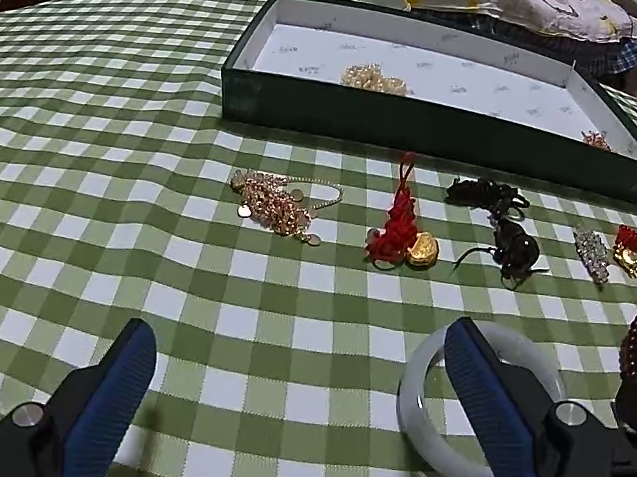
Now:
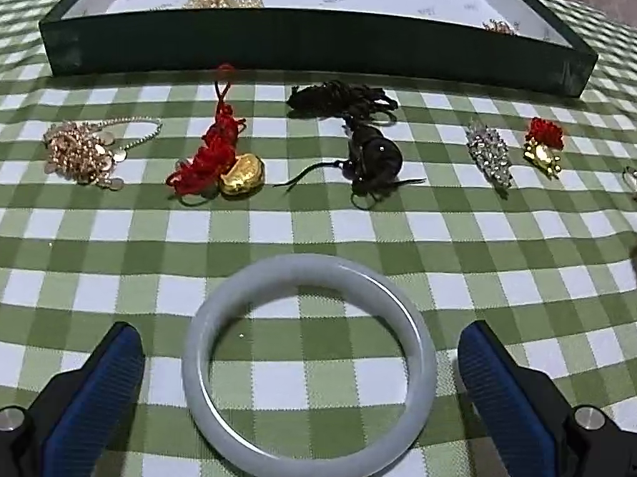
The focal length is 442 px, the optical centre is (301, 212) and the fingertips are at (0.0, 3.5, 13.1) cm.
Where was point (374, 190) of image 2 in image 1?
[518, 275]
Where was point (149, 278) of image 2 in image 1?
[359, 327]
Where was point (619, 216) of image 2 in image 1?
out of view
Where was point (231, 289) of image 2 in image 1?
[433, 344]
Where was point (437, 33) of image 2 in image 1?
[559, 146]
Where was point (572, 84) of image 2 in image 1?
out of view
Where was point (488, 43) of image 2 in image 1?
[592, 157]
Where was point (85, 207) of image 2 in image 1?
[288, 256]
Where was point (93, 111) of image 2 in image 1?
[273, 164]
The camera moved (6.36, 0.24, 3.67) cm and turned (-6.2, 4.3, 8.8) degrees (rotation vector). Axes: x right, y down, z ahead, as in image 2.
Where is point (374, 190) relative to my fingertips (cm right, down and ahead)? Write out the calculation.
Match in image 1: (518, 275)
Lens distortion: too large to triangulate
Estimated depth: about 16.8 cm
Right of the camera = (x - centre x) * depth / focal length = (374 - 301) * 16.8 / 442 = 2.8 cm
Down from the camera = (y - centre y) * depth / focal length = (190 - 212) * 16.8 / 442 = -0.8 cm
Offset = (right, down, depth) - fingertips = (2.8, -0.8, 16.8) - (0.0, 3.5, 13.1) = (2.8, -4.3, 3.7) cm
Would closing now pinch that exact spot? no
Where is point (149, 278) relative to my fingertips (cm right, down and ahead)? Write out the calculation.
Match in image 1: (359, 327)
Lens distortion: small
Without the rotation = (359, 327) rotated by (6.2, -4.3, -8.8) degrees = (338, 269)
Parallax in x = 338 - 149 = 189 px
Pixels from centre = 338 - 301 = 37 px
Depth = (focal length * move right - pixels from centre * move ahead) / parallax = (442 * 6.36 - 37 * 3.67) / 189 = (2811.12 - 135.79) / 189 = 2675.33 / 189 = 14.2 cm
Right of the camera: about -5.1 cm
Down from the camera: about 2.2 cm
Offset = (right, down, depth) - fingertips = (-5.1, 2.2, 14.2) - (0.0, 3.5, 13.1) = (-5.1, -1.3, 1.1) cm
Would closing now pinch that exact spot? no
